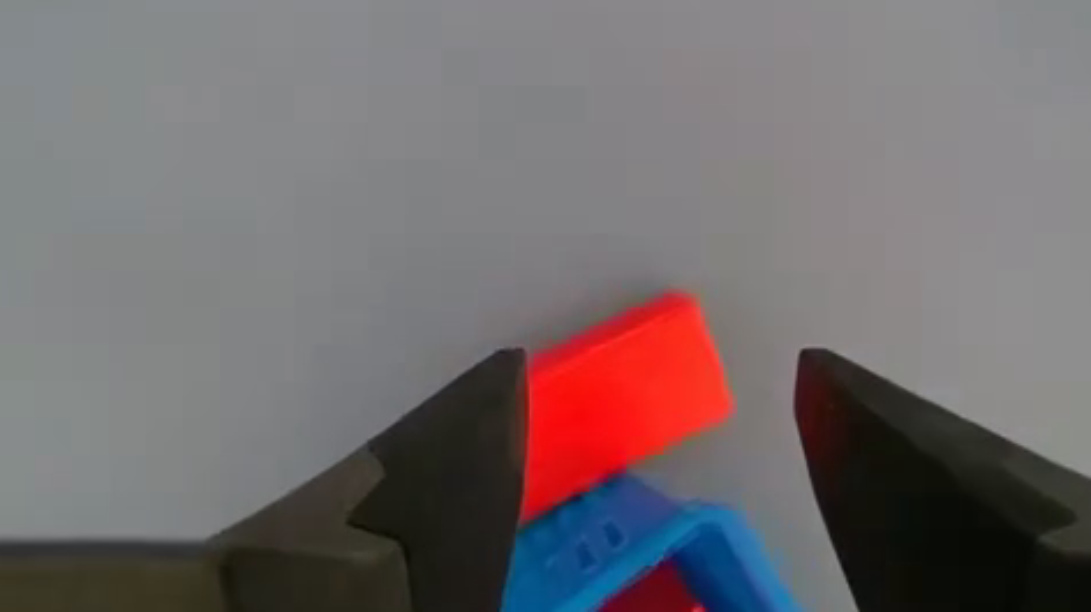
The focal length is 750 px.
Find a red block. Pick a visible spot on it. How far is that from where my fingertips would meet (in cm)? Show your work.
Where the fingertips would meet: pixel (664, 381), depth ≈ 11.0 cm
Red block: pixel (627, 391), depth ≈ 17.6 cm
Forward = object depth − fingertip depth = 17.6 − 11.0 = 6.6 cm
Right of the fingertips ≈ -0.3 cm
Down from the fingertips ≈ 1.4 cm
Total distance = √(forward² + right² + down²) = √(6.6² + (-0.3)² + 1.4²) = 6.8 cm
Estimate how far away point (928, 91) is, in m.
0.202
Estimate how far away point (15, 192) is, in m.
0.147
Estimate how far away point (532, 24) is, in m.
0.170
